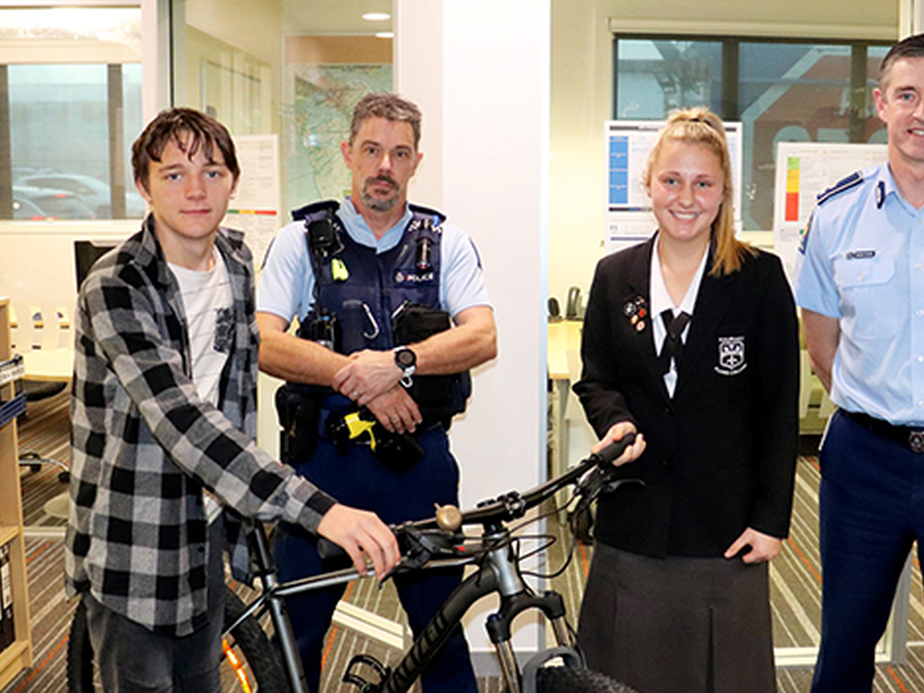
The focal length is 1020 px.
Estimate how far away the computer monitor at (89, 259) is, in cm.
491.4
